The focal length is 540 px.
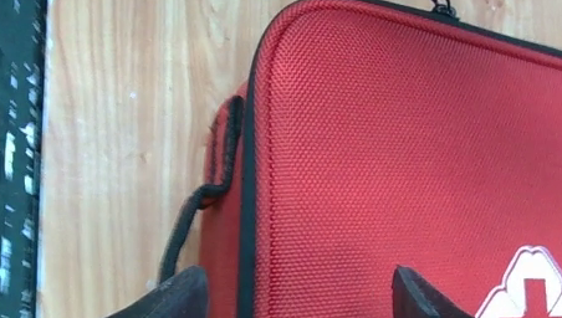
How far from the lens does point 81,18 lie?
0.270 meters

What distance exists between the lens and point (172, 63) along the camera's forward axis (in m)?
0.280

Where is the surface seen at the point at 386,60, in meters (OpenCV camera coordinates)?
(0.040, -0.036, 0.200)

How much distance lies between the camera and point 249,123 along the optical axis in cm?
18.1

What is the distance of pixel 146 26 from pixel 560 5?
300 mm

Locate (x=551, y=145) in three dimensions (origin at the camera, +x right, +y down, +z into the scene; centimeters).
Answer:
(11.4, -0.6, 21.8)

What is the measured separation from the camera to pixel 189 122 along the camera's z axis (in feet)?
0.905

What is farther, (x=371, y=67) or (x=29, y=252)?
(x=29, y=252)

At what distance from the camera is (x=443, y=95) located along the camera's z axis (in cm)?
20.6

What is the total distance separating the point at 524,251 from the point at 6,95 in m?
0.232

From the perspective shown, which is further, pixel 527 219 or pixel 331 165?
pixel 527 219

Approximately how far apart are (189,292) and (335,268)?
6.3 centimetres

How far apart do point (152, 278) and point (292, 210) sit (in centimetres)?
10.8

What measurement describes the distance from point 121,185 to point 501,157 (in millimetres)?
170

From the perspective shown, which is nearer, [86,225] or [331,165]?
[331,165]

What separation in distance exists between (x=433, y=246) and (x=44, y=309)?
16.7 centimetres

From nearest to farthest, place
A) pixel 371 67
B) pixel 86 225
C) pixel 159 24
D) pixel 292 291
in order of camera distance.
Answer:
pixel 292 291 → pixel 371 67 → pixel 86 225 → pixel 159 24

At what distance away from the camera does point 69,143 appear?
25.4cm

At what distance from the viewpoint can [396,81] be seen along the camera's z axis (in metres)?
0.200

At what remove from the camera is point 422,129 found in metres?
0.198

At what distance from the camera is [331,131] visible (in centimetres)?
18.5

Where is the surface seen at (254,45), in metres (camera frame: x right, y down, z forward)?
(-0.014, -0.061, 0.298)

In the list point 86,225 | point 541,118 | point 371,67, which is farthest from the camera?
point 86,225
